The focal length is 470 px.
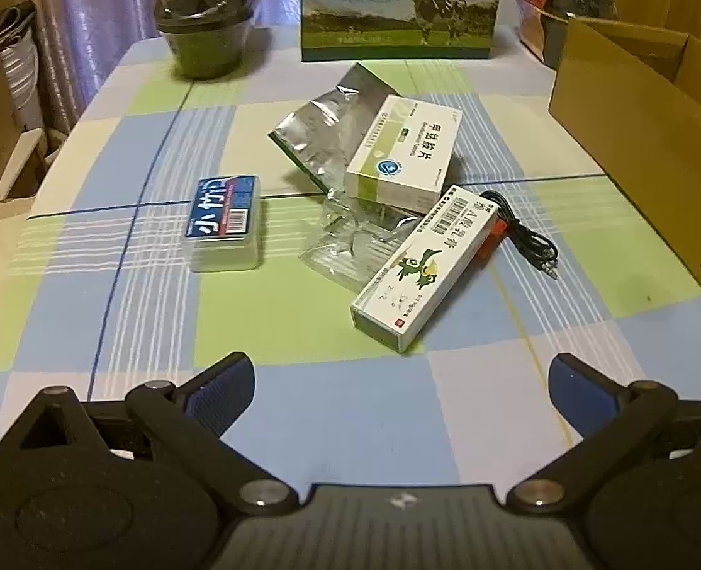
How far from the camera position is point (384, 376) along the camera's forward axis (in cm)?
28.3

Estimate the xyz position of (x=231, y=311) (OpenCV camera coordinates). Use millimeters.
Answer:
(-82, 19, 318)

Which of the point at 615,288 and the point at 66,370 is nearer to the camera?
the point at 66,370

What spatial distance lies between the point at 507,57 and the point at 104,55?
135.7cm

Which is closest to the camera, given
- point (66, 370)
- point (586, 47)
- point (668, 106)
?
point (66, 370)

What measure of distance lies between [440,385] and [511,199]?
8.03 inches

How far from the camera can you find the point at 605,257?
0.350m

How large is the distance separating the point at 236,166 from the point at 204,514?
40.6cm

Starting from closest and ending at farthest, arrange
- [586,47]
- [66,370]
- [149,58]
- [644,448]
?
[644,448]
[66,370]
[586,47]
[149,58]

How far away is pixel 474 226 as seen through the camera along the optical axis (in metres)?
0.311

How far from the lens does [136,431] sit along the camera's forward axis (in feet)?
0.293

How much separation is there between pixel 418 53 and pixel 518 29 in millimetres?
267

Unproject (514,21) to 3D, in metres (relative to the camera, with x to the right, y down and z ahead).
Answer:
(0.285, -0.469, 0.710)

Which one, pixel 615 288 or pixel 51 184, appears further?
pixel 51 184

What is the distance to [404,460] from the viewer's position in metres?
0.246

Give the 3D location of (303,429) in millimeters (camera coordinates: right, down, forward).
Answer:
(-28, 82, 260)

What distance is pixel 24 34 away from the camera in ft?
3.370

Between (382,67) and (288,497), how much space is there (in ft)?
1.992

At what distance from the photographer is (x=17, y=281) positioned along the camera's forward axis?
0.330 m

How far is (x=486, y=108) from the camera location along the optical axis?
508mm

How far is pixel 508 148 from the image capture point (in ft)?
1.487

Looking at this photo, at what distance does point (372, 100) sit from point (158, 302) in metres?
0.259
